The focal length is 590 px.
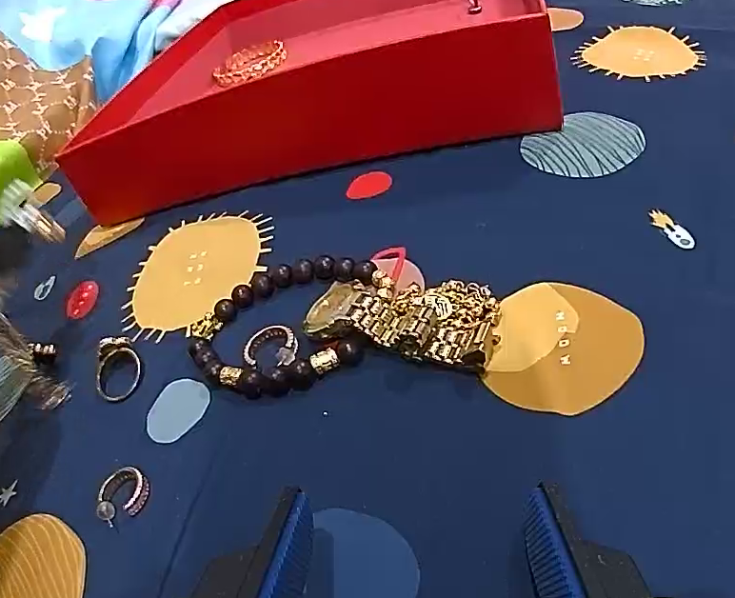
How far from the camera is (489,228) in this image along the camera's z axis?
7.78 inches

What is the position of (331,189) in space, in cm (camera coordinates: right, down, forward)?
(-1.5, -4.7, 24.7)

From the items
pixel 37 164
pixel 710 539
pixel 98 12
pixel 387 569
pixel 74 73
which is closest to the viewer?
pixel 710 539

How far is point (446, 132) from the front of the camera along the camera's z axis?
0.23 metres

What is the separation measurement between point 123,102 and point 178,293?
0.545 ft

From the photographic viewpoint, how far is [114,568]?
0.476 feet

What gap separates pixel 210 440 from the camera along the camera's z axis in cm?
16.9

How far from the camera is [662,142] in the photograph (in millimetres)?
203

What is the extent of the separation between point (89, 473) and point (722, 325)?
19.8 cm

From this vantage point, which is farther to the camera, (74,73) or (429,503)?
(74,73)

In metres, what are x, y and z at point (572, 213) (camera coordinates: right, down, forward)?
(0.069, -0.030, 0.190)

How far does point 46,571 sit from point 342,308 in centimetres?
12.6

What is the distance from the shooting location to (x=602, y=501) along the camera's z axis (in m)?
0.12

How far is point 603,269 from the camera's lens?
168 mm

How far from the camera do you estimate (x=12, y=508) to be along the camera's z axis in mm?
173

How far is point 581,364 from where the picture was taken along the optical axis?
5.74 inches

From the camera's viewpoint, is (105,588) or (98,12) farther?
(98,12)

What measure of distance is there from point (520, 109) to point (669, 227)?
0.263ft

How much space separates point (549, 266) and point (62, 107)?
470mm

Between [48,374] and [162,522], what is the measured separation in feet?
0.36

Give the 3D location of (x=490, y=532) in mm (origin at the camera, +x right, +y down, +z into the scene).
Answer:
(27, 52, 122)

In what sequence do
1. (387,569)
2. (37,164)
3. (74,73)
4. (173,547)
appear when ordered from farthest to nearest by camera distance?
(74,73) → (37,164) → (173,547) → (387,569)
